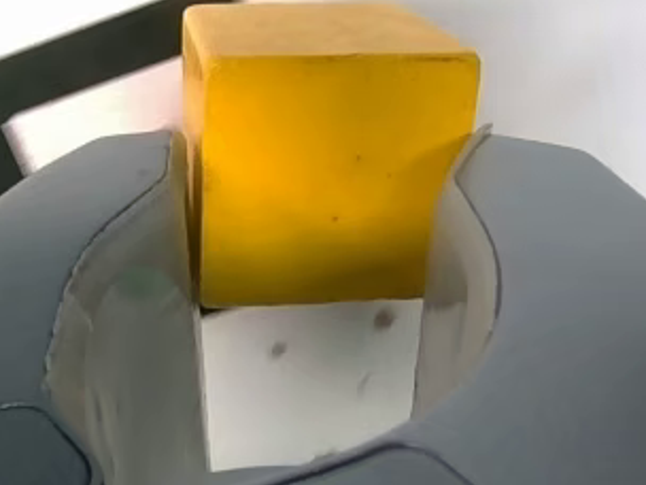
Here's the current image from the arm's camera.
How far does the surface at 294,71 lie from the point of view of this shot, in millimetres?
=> 110 millimetres.
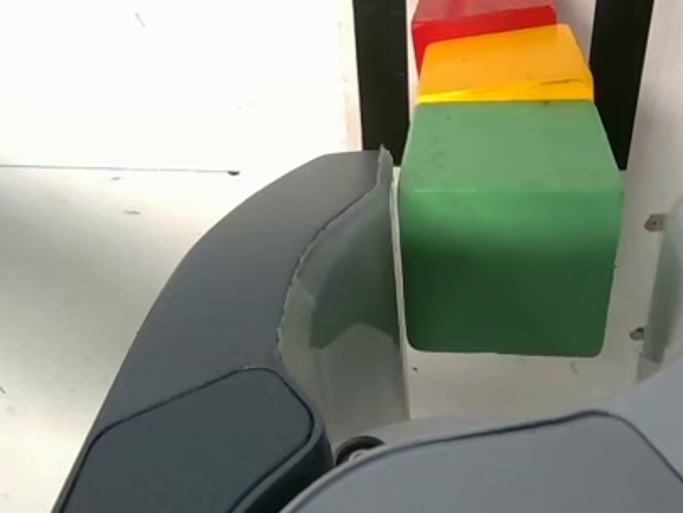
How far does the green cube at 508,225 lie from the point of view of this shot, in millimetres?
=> 111 millimetres.
